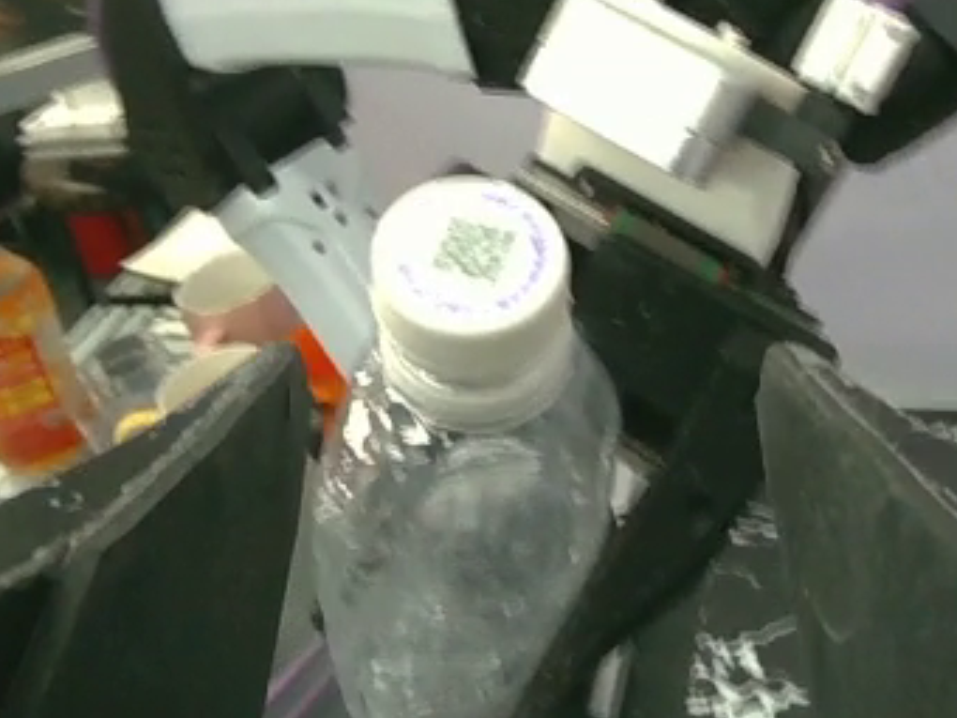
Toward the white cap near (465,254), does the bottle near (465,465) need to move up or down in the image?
Up.
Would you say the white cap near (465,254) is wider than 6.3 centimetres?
No.
